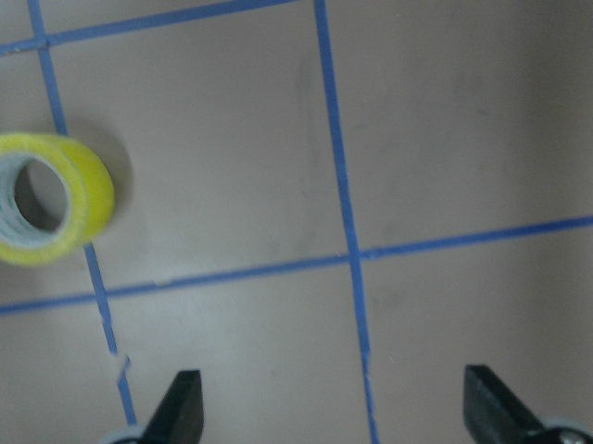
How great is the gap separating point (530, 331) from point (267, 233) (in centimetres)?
27.2

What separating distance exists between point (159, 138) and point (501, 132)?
11.86 inches

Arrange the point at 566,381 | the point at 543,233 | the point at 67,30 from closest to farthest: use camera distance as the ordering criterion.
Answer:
the point at 67,30 < the point at 543,233 < the point at 566,381

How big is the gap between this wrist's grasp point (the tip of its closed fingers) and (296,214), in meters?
0.244

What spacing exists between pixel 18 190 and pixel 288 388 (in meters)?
0.319

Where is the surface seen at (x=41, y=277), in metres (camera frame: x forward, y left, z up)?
(0.410, 0.246, -0.053)

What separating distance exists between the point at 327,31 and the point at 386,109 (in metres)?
0.082

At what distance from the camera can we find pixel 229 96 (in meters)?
0.373

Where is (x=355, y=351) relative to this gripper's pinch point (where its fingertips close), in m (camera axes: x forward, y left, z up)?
(0.263, -0.044, -0.070)

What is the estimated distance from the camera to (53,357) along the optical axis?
42.6cm

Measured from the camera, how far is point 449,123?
37.7 centimetres

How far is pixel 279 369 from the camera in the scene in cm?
42.8

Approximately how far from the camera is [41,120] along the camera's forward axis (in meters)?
0.381

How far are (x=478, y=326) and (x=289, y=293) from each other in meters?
0.186

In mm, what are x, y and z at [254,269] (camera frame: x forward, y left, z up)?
(406, 42, -45)

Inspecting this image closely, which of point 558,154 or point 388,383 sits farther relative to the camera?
point 388,383

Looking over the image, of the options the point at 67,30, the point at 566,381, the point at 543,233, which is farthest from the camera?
the point at 566,381

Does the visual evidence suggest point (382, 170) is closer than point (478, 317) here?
Yes

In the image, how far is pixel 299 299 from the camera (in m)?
0.412

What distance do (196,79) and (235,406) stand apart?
1.044 feet

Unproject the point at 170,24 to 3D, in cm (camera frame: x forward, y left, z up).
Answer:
(36.2, 10.8, 16.6)

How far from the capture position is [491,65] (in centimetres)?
36.6

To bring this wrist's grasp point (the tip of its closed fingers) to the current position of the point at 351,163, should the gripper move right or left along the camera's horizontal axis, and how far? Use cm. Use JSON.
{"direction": "right", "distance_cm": 3.6}

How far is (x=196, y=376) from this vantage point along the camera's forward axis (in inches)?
5.59

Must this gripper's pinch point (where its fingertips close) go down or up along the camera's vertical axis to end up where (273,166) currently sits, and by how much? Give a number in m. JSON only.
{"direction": "up", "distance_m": 0.107}

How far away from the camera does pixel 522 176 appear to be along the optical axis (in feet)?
1.266
